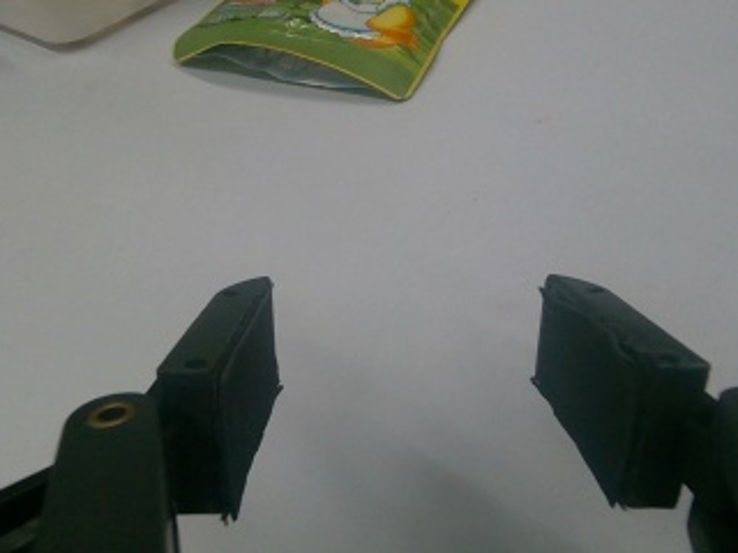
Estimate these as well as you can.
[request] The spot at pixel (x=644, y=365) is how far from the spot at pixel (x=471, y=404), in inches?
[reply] Estimated: 3.2 inches.
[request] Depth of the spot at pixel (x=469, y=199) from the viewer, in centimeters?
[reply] I'd estimate 19.9 centimeters.
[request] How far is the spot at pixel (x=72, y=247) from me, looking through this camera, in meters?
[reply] It's 0.199 meters away.
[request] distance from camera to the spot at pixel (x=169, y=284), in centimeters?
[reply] About 18.3 centimeters.
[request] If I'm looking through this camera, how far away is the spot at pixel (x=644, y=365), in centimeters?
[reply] I'd estimate 6.9 centimeters.
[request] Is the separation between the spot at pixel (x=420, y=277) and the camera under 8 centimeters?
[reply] nope
